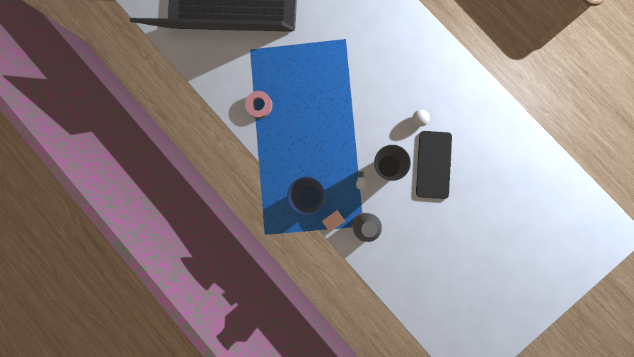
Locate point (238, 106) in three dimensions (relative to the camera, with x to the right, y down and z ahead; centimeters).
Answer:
(-19.3, -17.7, 114.1)

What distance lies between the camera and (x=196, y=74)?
1154 mm

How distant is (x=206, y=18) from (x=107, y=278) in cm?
142.9

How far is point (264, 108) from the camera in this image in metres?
1.117

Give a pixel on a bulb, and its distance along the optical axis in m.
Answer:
(361, 181), 1.083 m

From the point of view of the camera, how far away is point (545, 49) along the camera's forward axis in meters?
2.024

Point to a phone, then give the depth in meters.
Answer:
(434,164), 1.091 meters

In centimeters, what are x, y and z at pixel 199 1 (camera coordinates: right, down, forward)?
(-29.4, -44.0, 115.3)

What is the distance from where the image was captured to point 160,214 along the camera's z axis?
1.259 metres

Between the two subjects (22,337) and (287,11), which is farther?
(22,337)

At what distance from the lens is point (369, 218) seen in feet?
3.069

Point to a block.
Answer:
[333, 221]

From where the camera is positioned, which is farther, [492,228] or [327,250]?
[327,250]

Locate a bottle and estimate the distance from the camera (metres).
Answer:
(366,227), 0.871 metres

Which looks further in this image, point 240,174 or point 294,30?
point 240,174

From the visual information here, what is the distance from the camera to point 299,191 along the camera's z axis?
110.5cm

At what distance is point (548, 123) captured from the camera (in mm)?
2001

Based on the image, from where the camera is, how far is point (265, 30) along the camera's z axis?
1125mm

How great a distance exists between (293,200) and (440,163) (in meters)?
0.358

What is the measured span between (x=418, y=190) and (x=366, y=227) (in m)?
0.270

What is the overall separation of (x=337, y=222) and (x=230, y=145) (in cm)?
114.9
